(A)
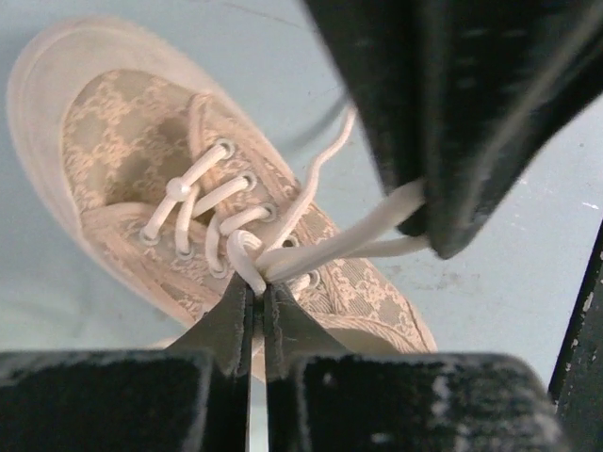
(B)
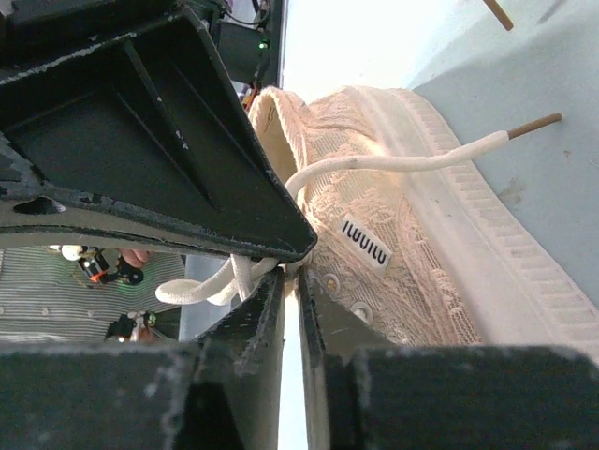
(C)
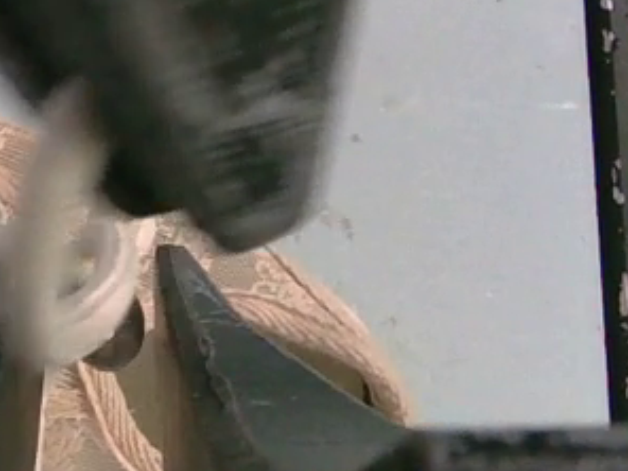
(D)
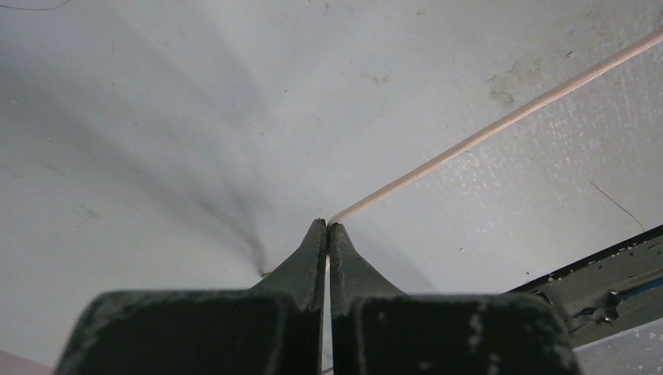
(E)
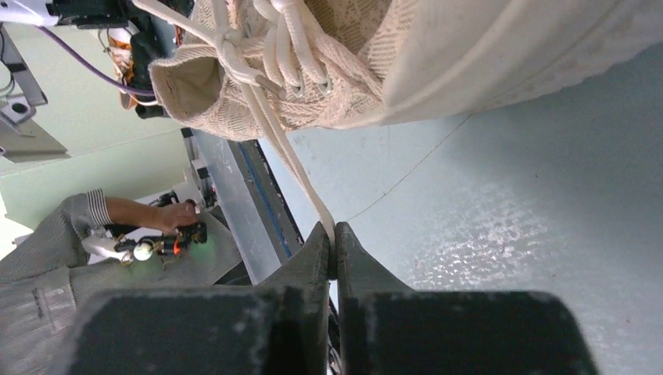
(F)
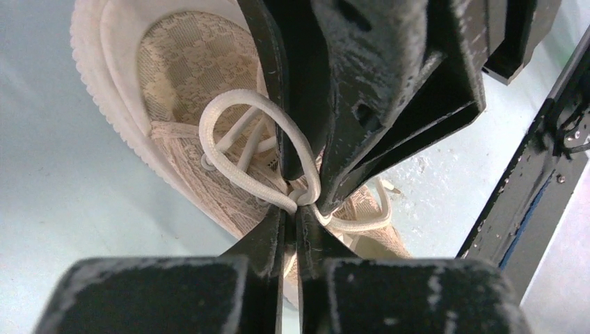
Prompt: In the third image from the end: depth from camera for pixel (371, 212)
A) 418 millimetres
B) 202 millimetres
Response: B

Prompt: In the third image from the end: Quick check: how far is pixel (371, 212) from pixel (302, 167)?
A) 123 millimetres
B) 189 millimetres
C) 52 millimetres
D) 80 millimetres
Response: C

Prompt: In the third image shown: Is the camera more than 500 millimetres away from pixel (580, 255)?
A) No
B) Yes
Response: A

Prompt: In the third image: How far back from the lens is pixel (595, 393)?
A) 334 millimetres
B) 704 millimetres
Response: A

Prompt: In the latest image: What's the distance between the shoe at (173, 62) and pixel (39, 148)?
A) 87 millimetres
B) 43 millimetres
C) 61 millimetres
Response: A

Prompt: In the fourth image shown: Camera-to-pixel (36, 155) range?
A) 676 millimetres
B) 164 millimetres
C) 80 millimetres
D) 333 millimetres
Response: B

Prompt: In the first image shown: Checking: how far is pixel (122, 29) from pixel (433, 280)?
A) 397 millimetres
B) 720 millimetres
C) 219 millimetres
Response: C

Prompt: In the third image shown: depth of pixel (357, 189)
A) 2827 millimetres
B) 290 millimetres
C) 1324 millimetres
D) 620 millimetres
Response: B

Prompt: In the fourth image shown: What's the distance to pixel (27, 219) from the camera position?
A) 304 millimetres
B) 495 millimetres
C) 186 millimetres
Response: C

